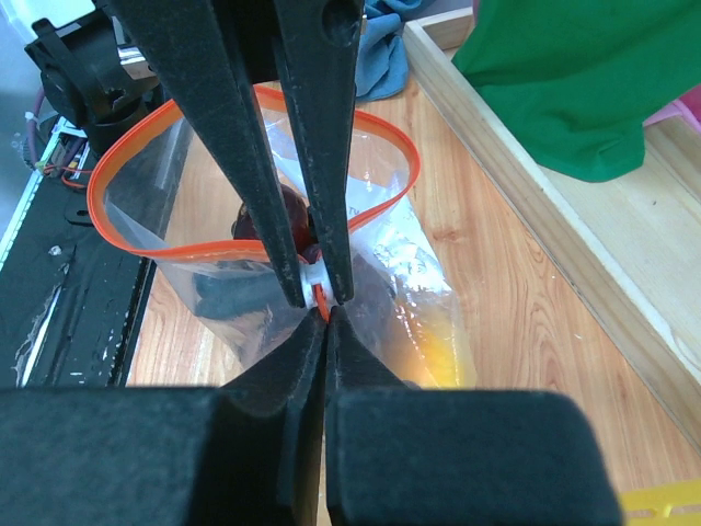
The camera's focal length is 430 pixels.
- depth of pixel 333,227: 117 millimeters.
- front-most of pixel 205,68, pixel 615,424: Pixel 205,68.
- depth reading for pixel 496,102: 511 millimeters.
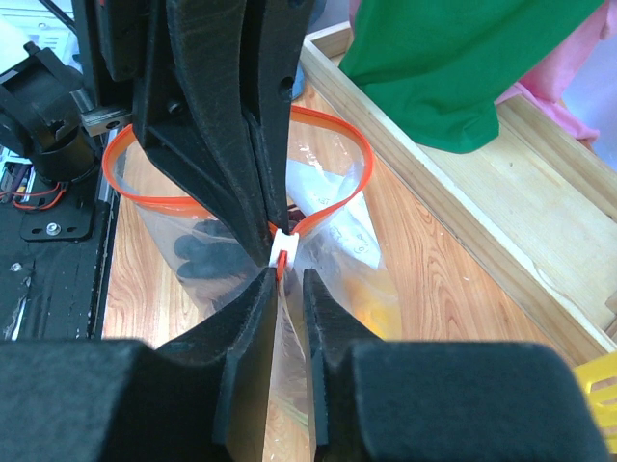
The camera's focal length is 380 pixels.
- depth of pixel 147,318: 384 millimeters.
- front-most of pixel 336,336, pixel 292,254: Pixel 336,336.
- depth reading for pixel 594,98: 610 millimeters.
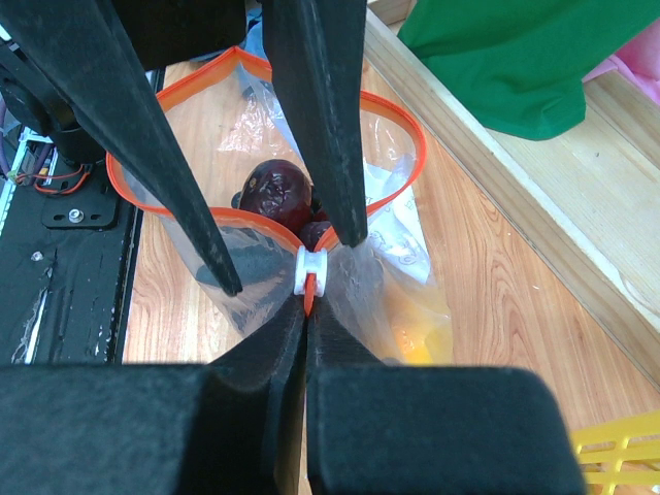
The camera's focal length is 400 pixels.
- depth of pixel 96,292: 377 millimeters.
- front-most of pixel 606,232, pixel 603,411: Pixel 603,411.
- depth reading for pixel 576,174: 483 millimeters.
